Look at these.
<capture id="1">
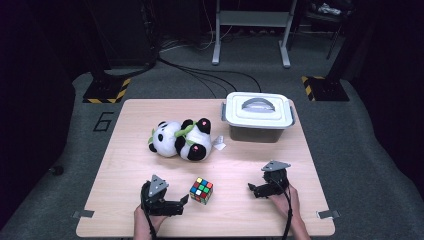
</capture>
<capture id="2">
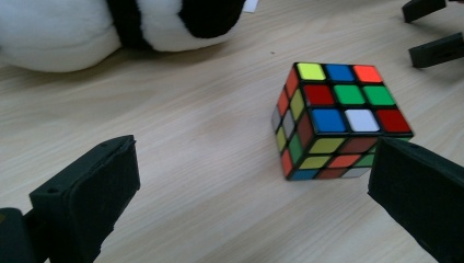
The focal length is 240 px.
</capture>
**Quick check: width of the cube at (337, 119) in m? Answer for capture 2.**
0.083 m or so.

